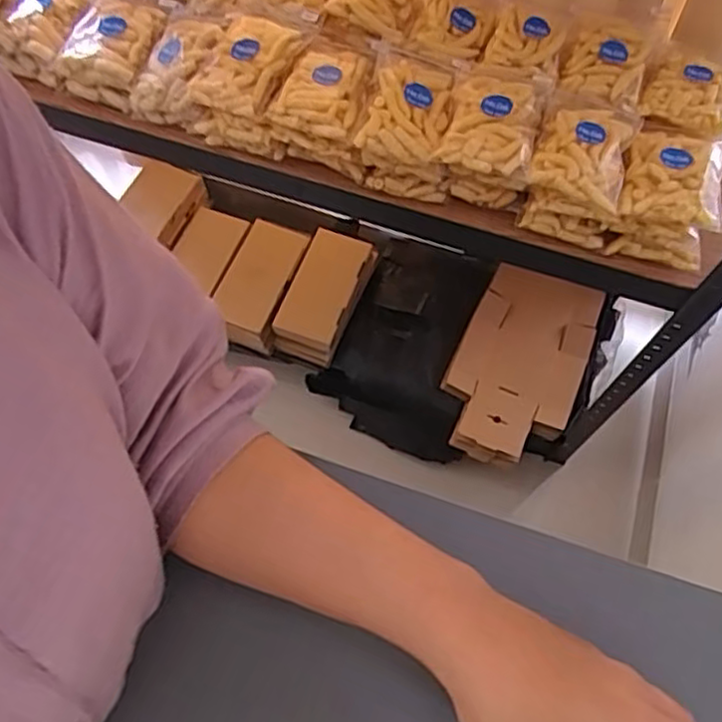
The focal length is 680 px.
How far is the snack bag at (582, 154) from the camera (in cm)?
63.5
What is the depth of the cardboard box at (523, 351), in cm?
116.7
